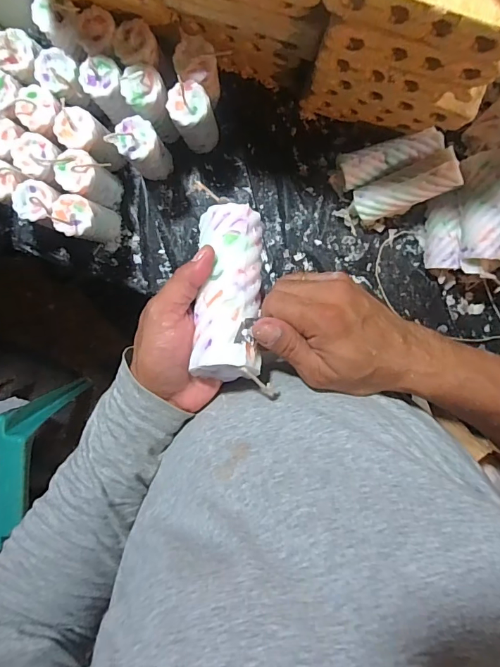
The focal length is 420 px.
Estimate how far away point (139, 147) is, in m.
0.535
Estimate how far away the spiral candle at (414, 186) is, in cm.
57.1
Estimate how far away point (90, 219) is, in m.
0.558
